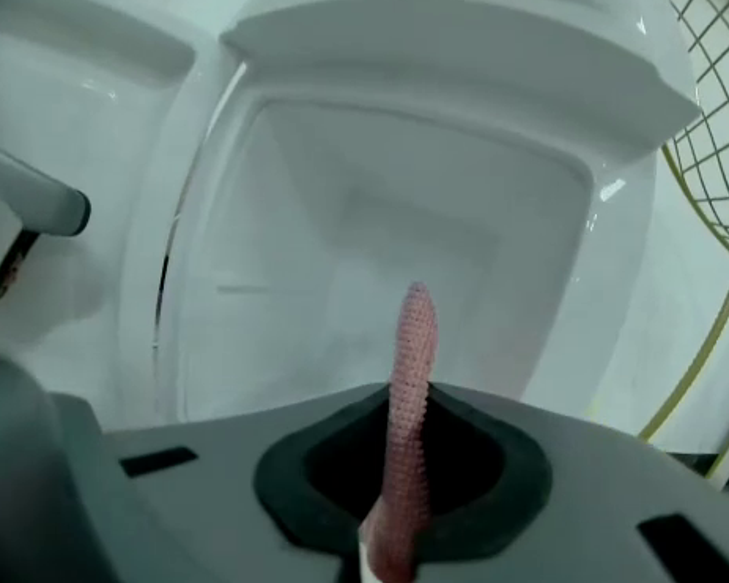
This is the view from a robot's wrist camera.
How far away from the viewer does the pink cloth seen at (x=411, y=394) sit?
8 centimeters
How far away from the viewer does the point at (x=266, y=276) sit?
24 centimeters
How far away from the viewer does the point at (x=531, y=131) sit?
8 centimeters
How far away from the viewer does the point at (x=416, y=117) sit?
11 centimeters
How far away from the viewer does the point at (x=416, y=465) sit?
8 centimeters
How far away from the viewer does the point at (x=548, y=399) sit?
9 centimeters
